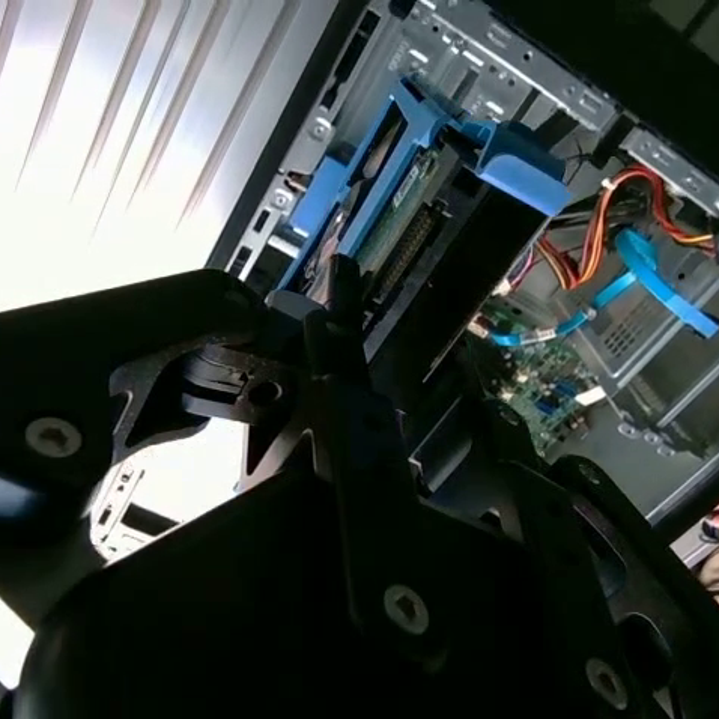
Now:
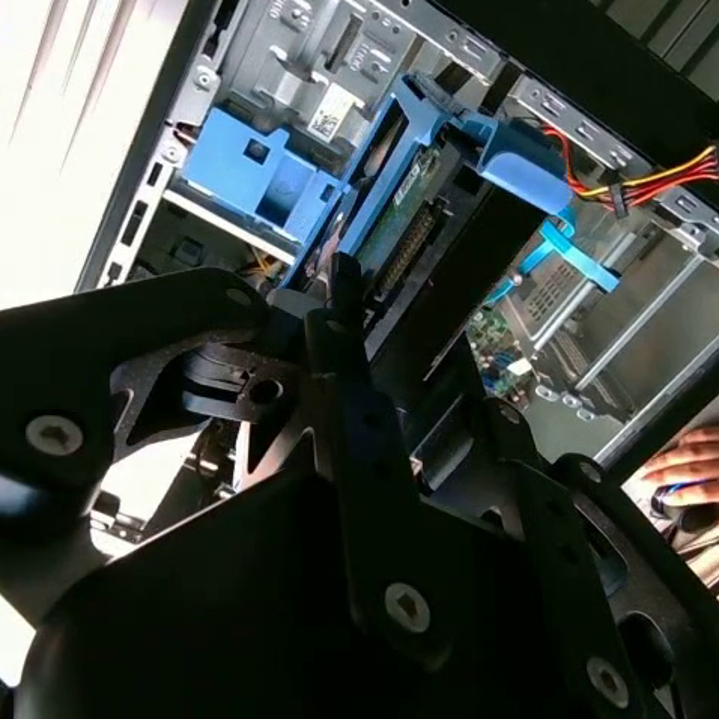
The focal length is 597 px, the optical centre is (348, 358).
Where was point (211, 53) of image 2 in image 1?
[328, 105]
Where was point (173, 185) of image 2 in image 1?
[279, 231]
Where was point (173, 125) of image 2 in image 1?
[284, 174]
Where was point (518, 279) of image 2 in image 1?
[592, 313]
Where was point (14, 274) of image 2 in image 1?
hidden
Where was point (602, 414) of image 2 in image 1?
[682, 450]
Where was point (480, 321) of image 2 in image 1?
[542, 349]
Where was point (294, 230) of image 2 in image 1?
hidden
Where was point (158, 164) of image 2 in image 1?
[266, 211]
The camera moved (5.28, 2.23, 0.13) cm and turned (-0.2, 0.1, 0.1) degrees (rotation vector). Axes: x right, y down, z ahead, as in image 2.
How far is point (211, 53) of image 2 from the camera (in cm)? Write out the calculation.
In image 1: (328, 105)
Lens distortion: small
With the camera's turn undone = (328, 105) rotated by (0.2, -0.1, -0.1) degrees = (326, 103)
Shift in x = 326 - 211 = 115 px
Pixels from centre = 326 - 348 = -22 px
Depth = (focal length * move right - pixels from centre * move ahead) / shift = (597 * 5.28 - (-22) * 0.13) / 115 = (3152.16 - (-2.86)) / 115 = 3155.02 / 115 = 27.4 cm
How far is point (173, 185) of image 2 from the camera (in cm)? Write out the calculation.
In image 1: (279, 231)
Lens distortion: small
With the camera's turn undone = (279, 231) rotated by (0.2, -0.1, -0.1) degrees = (278, 229)
Shift in x = 278 - 173 = 105 px
Pixels from centre = 278 - 348 = -70 px
Depth = (focal length * move right - pixels from centre * move ahead) / shift = (597 * 5.28 - (-70) * 0.13) / 105 = (3152.16 - (-9.1)) / 105 = 3161.26 / 105 = 30.1 cm
